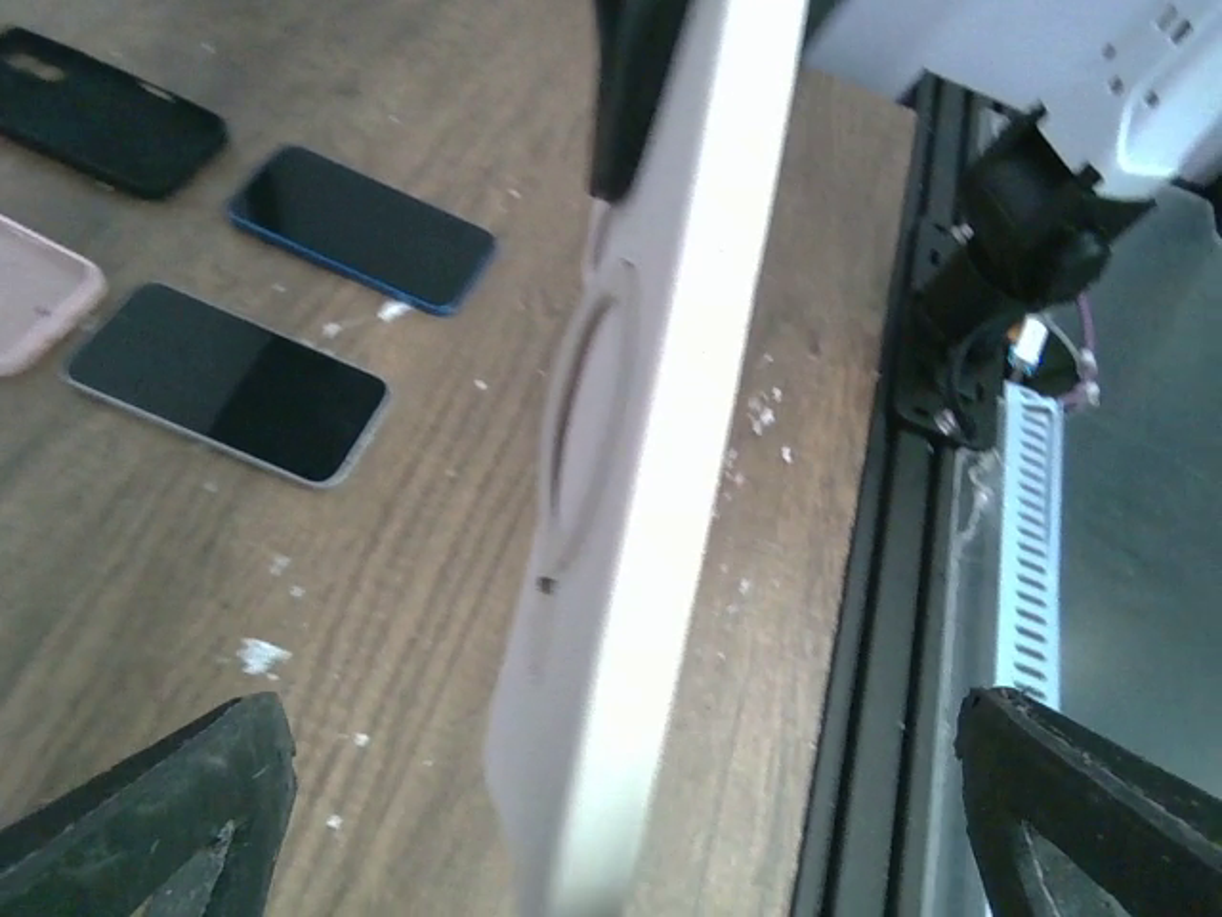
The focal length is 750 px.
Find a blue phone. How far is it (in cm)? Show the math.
Pixel: (308, 205)
Opposite edges: (252, 179), (474, 280)
Apparent size = sqrt((474 - 252)^2 + (280 - 179)^2) = 244 px
True size ≈ 14.7 cm
Depth = focal length * true size / apparent size = 750 * 14.7 / 244 = 45.2 cm
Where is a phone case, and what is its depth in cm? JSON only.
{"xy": [111, 125], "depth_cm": 44.3}
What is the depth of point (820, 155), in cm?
59.1
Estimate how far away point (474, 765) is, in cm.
32.5
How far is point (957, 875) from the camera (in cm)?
34.5
